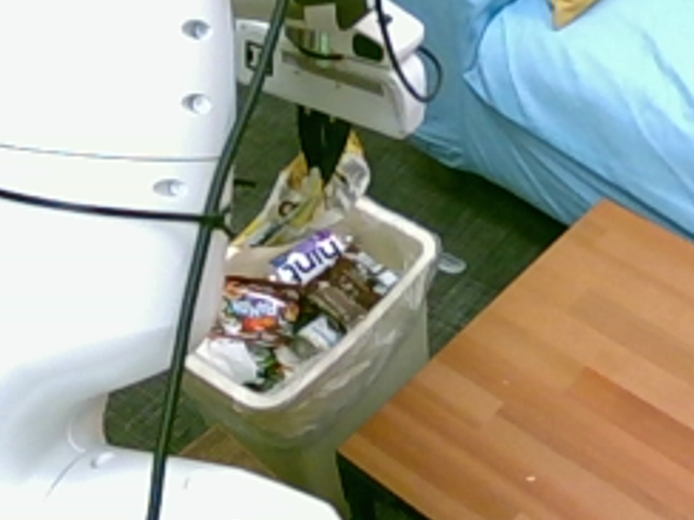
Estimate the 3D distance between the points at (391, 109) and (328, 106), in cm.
7.1
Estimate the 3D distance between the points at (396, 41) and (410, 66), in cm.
3.3
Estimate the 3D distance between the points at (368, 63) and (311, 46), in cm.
5.5
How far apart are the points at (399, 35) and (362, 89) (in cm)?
6.6
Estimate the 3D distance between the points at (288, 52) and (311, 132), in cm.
8.7
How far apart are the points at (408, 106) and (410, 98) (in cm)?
0.9
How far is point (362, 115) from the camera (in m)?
1.065
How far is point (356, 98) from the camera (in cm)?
105.7
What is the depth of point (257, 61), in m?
1.083
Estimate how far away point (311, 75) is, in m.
1.065
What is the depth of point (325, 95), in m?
1.071
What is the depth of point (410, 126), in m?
1.058
